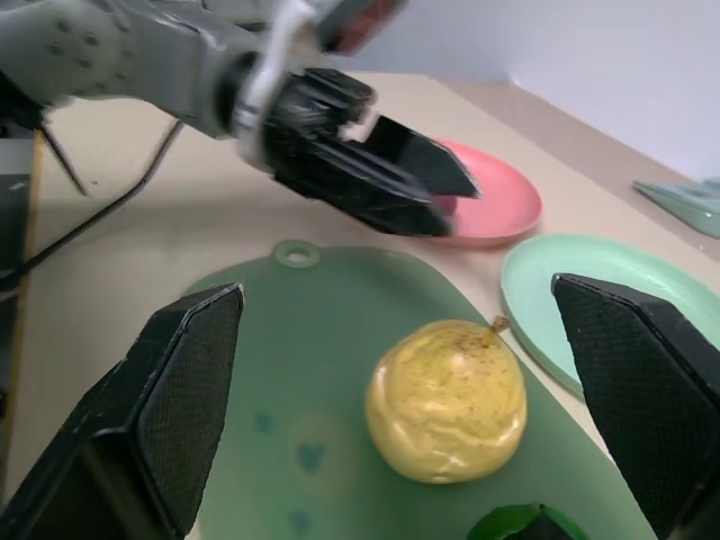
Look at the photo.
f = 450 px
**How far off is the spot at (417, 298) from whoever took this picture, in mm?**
320 millimeters

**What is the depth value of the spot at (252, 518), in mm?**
196 millimeters

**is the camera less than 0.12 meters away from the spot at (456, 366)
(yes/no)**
No

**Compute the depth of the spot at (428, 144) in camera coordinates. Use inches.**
10.1 inches

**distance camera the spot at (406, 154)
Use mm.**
261 millimeters

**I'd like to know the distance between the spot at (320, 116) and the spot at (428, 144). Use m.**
0.074 meters

